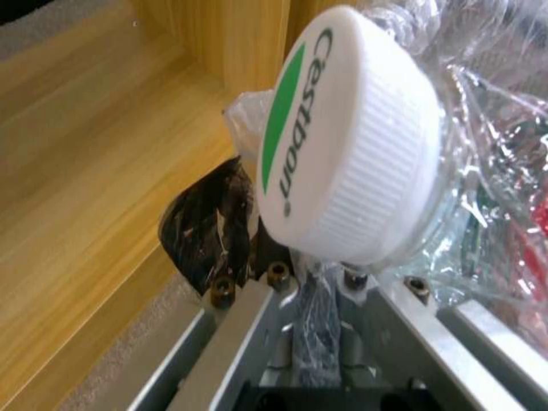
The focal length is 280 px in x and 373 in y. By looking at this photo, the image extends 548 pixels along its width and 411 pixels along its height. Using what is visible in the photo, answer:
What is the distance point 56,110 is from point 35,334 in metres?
0.262

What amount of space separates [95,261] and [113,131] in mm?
164

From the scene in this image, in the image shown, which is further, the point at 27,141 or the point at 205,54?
the point at 205,54

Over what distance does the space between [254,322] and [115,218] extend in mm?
358

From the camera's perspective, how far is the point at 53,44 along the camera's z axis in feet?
1.601

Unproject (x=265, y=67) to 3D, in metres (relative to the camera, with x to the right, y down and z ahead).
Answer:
(-0.011, -0.162, 0.430)

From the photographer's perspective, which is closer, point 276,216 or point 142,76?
point 276,216

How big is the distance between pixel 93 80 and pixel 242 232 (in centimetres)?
46.9

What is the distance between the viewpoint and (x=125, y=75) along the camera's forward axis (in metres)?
0.484

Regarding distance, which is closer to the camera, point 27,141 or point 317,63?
point 317,63

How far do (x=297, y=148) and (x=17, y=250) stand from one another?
408mm

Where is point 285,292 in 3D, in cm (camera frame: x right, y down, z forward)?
(0.5, 2.3, 10.0)

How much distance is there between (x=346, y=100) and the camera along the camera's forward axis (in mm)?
77

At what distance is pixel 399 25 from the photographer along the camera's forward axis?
127 mm

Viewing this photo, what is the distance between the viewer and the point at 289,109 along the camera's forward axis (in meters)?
0.102

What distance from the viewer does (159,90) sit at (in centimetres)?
48.1

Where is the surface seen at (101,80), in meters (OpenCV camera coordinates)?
(-0.291, -0.162, 0.470)

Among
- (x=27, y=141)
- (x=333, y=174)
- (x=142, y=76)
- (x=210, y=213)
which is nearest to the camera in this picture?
(x=333, y=174)

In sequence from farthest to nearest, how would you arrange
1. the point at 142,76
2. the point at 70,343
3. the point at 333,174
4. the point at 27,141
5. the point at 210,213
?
the point at 142,76 > the point at 27,141 > the point at 70,343 > the point at 210,213 > the point at 333,174

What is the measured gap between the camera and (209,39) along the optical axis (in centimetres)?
48.3

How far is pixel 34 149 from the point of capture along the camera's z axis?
1.304ft

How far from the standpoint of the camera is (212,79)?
507mm

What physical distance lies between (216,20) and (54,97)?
27.4 cm
